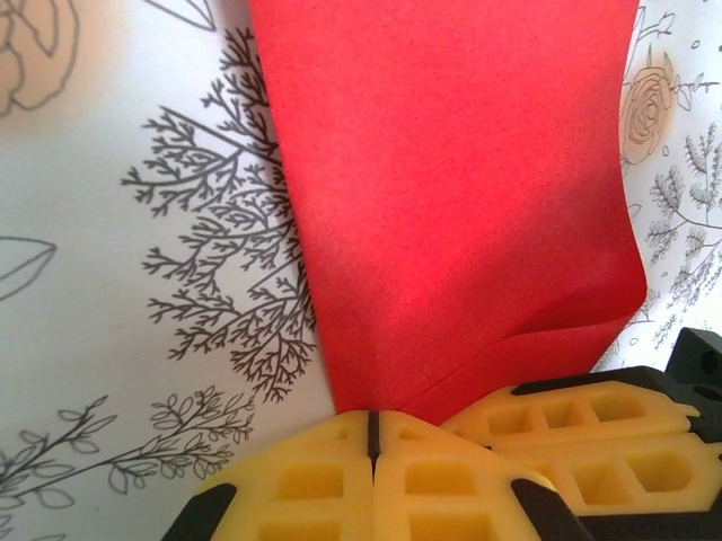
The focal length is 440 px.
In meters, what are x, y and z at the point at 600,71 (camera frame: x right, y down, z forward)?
(0.056, -0.047, 0.103)

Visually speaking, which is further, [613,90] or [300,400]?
[613,90]

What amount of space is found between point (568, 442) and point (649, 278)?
0.092 m

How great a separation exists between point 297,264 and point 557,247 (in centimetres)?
7.3

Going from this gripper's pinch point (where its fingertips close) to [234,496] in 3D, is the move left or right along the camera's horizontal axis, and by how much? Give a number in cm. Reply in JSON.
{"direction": "left", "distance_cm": 2.0}

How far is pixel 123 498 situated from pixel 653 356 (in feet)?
0.639

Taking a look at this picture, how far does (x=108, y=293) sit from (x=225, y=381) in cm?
2.4

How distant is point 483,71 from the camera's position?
0.274 feet

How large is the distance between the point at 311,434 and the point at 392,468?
1.8cm

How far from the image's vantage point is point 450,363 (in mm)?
105

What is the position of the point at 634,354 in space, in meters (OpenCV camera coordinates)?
(0.105, 0.032, 0.169)

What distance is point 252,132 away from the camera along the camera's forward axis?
0.208ft

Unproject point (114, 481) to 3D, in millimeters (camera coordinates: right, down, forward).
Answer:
(-39, 32, 67)

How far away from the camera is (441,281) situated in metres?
0.094

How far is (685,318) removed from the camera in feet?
0.626

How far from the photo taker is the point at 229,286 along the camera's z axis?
68 millimetres

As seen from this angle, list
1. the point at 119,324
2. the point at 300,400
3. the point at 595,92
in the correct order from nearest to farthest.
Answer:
the point at 119,324, the point at 300,400, the point at 595,92

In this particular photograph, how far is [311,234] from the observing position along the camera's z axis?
0.073m

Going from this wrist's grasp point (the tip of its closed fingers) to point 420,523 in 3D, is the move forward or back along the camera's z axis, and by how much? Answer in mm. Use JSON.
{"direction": "back", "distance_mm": 36}

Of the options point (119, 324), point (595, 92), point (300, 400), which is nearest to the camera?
point (119, 324)

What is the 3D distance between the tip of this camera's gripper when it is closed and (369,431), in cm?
1.5

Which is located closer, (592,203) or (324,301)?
(324,301)

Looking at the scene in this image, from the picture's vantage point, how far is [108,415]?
2.50 inches

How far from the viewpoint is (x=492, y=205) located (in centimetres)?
9.6

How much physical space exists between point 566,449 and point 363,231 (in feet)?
0.206

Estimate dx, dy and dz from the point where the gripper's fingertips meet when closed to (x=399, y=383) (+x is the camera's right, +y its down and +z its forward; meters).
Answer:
(0.006, -0.010, 0.002)

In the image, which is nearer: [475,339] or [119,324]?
[119,324]
